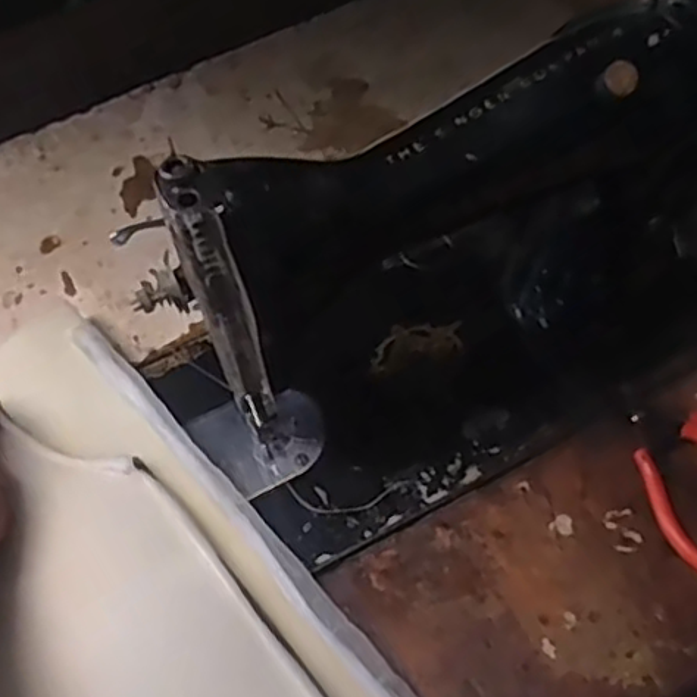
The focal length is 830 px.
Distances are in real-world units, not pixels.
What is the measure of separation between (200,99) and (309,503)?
35.6 centimetres

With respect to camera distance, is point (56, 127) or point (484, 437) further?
point (56, 127)

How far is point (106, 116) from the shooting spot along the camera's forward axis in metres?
0.657

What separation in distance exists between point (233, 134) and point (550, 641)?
0.429 m

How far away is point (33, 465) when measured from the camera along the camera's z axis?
47.3 cm

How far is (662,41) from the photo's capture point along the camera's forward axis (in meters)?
0.378

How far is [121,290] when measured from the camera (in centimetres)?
56.1

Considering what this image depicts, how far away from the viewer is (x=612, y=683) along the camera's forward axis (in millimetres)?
389

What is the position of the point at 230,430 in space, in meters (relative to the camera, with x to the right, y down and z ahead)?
(-0.070, 0.049, 0.491)

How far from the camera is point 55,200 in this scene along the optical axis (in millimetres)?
618

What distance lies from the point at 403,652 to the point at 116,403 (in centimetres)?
21.9

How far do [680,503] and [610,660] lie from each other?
0.331ft

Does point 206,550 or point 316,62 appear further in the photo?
point 316,62

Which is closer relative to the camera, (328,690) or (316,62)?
(328,690)

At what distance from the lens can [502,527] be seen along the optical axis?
0.443 m

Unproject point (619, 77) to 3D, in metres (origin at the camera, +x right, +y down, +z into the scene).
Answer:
(0.116, -0.115, 0.359)

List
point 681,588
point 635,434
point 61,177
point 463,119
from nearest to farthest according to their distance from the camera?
1. point 463,119
2. point 681,588
3. point 635,434
4. point 61,177

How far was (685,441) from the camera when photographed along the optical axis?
0.455m

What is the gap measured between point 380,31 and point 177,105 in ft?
0.576

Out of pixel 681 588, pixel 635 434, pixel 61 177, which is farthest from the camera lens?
pixel 61 177

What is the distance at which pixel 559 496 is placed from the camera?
0.452 m

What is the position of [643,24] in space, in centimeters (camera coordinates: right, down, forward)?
(13.3, -14.4, 37.9)

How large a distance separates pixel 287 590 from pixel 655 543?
19.6 cm
